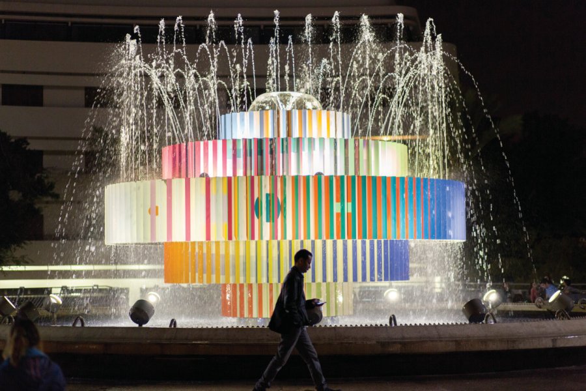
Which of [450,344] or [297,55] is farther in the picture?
[297,55]

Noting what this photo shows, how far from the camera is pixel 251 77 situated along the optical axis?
142ft

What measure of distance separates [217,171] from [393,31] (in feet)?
111

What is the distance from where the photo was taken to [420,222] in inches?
479

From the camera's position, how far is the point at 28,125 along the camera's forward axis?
43219 millimetres

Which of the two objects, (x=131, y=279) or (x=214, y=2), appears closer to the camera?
(x=131, y=279)

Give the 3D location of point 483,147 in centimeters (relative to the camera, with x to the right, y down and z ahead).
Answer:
(794, -199, 3638)

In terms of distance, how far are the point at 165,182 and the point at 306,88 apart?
3194 cm

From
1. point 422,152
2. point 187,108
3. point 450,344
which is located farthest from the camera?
point 187,108

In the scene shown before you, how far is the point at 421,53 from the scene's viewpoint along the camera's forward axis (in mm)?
39375

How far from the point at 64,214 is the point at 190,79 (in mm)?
9169

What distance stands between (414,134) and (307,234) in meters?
28.4

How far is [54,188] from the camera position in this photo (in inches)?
1607

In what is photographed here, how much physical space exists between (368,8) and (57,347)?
37.5 metres

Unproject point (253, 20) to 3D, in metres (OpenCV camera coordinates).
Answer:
(-2.07, -9.20, 45.94)

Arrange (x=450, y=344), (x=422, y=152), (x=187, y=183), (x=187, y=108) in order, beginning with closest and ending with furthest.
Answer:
(x=450, y=344)
(x=187, y=183)
(x=422, y=152)
(x=187, y=108)

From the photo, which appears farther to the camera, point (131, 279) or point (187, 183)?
point (131, 279)

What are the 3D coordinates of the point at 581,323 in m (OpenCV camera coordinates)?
(3.58, 1.59, 10.83)

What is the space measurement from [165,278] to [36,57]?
3387 cm

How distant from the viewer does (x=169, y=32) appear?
1763 inches

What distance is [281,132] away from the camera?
13.3 metres

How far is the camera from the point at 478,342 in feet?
32.6

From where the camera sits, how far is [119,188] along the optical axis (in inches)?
502
